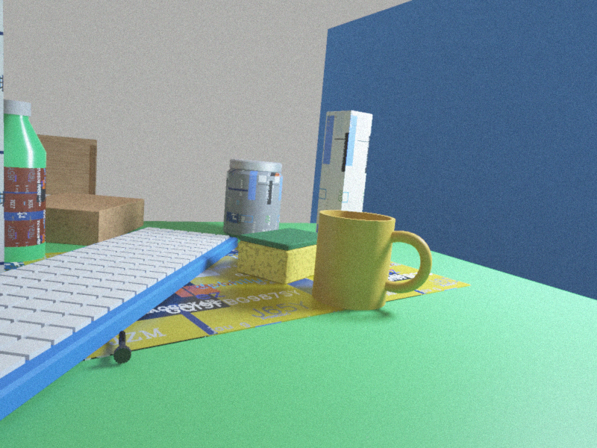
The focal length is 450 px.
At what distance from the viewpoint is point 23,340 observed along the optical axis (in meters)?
0.24

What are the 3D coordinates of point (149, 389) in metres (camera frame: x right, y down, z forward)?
(-0.077, 0.086, 0.234)

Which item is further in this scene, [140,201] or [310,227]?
[310,227]

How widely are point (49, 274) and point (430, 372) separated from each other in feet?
0.96

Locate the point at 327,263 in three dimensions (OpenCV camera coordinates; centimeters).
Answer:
(2.6, 3.4, 39.3)

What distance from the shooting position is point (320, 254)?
40.1 centimetres

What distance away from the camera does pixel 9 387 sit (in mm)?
199

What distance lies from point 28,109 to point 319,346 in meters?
0.37

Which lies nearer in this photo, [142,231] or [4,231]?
[4,231]

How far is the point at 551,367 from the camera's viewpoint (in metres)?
0.31

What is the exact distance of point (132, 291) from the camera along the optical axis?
0.34 meters

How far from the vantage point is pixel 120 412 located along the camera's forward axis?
0.695ft

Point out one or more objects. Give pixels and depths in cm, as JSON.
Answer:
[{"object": "sponge", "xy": [277, 254], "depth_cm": 44.5}, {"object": "jar", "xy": [252, 197], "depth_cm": 66.1}, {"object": "box", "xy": [90, 217], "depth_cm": 53.9}, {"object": "bolt", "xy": [122, 349], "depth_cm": 25.6}]

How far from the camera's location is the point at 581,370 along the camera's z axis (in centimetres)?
30.6

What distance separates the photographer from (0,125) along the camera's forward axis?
1.211 feet

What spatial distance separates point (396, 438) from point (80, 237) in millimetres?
460

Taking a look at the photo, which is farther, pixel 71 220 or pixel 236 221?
pixel 236 221

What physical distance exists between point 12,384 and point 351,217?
31.1cm
